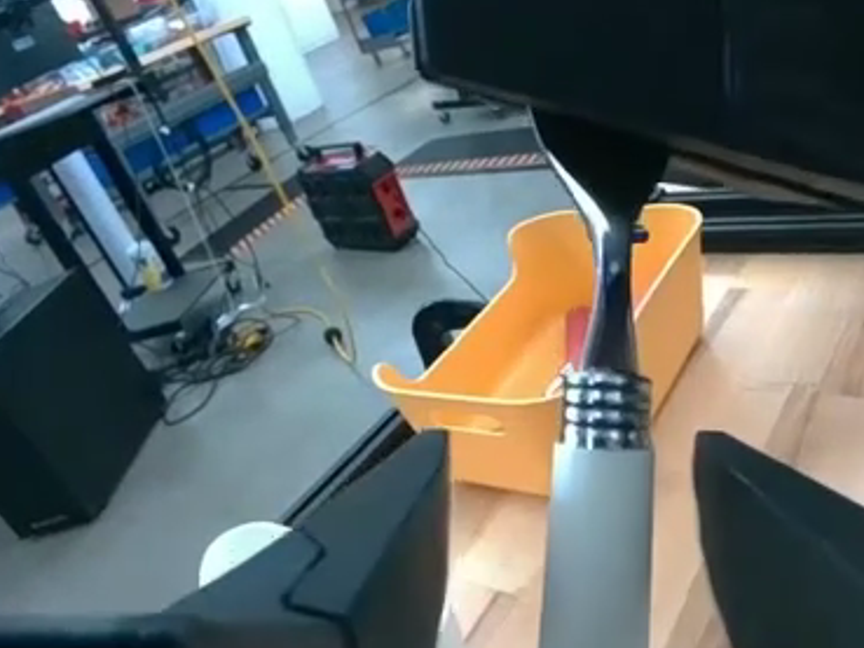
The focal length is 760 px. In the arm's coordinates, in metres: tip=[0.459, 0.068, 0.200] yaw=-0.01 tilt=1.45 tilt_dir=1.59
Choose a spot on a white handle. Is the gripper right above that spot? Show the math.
White handle: at (595, 614)
Where the gripper would land: (575, 461)
Error right in the image ≈ -0.001 m
Error up in the image ≈ -0.019 m
Image right, in the arm's axes = (cos(yaw), sin(yaw)) = (cos(-0.01), sin(-0.01)) = (1.000, -0.010)
Image up, in the arm's axes = (-sin(yaw), cos(yaw)) = (0.010, 1.000)
Move = error right × image right + error up × image up = -0.001 × (1.000, -0.010) + (-0.019) × (0.010, 1.000) = (-0.001, -0.019) m
New position = tip + move = (0.459, 0.068) + (-0.001, -0.019) = (0.458, 0.049) m
Length of the move = √((-0.001)² + (-0.019)²) = 0.019 m
Lined up (within 0.02 m)? 0.019 < 0.02, so yes
